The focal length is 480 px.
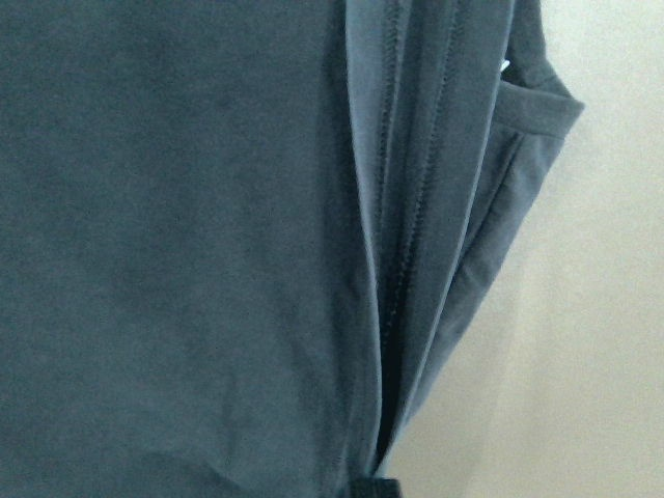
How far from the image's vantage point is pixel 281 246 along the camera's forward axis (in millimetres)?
177

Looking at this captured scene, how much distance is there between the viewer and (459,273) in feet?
0.560

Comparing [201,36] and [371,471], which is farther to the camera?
[201,36]

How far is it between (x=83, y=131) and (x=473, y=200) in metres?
0.146

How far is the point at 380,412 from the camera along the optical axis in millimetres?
161

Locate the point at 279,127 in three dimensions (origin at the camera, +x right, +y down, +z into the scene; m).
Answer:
(-0.020, -0.046, 0.183)

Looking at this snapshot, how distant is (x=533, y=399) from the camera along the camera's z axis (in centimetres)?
18.1

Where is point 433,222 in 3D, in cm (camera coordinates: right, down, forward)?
(3.5, -0.9, 16.7)

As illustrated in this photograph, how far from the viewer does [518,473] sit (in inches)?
6.99

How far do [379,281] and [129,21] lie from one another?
0.445 ft

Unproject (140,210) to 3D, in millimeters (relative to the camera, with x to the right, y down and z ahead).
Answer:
(-71, -14, 178)

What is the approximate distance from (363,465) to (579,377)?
90mm

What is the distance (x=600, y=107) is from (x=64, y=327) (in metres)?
0.223

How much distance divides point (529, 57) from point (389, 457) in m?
0.157

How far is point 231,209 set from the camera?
17.9 centimetres

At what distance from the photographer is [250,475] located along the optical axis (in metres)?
0.166

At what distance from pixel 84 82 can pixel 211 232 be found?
0.074 metres

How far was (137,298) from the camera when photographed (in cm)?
17.4

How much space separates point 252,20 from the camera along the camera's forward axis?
0.184 metres

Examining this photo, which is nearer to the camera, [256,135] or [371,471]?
[371,471]
